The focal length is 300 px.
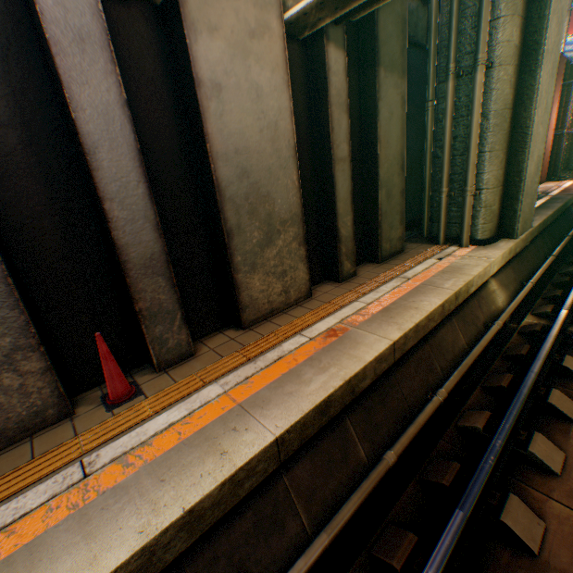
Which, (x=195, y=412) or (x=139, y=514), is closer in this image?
(x=139, y=514)

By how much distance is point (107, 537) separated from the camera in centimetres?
204

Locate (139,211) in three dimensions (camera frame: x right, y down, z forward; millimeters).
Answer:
(-1648, -838, 3321)

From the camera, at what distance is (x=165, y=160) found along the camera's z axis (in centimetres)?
375

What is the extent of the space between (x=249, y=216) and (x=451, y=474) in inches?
157

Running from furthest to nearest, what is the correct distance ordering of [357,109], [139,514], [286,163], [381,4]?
[357,109] → [381,4] → [286,163] → [139,514]

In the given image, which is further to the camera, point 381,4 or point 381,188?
point 381,188

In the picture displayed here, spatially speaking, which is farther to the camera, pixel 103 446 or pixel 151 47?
pixel 151 47

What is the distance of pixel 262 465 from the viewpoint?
8.57 ft

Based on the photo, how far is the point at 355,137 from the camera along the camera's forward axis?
6.06m

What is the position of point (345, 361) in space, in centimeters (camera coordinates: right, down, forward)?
(72, 91, 357)

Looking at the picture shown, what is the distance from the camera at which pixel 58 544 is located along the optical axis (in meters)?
2.04

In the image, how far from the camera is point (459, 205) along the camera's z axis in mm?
7317

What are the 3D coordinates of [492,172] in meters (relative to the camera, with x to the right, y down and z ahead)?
(4.65, -2.57, 6.70)

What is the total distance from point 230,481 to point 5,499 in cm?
183

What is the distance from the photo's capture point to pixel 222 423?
2887mm

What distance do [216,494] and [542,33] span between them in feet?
31.2

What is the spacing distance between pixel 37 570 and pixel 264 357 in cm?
251

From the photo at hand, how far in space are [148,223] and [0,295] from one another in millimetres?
1479

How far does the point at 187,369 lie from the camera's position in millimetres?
3801

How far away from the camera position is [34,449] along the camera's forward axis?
9.38 feet

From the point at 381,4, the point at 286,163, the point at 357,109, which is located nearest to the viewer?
the point at 286,163

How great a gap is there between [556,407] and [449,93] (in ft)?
20.8
